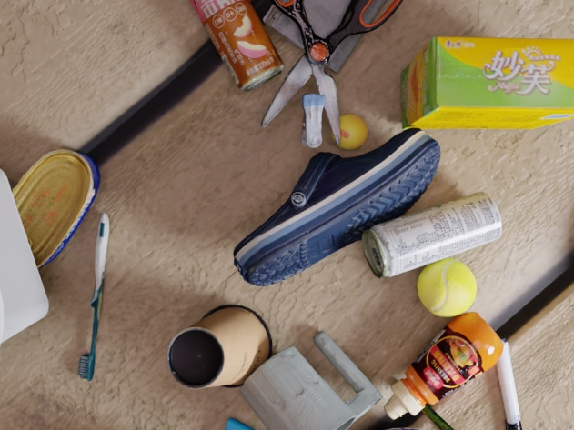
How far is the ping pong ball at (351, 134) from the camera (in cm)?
92.7
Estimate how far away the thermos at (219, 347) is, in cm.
88.5
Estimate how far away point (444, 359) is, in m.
0.89
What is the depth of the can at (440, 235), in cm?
90.9
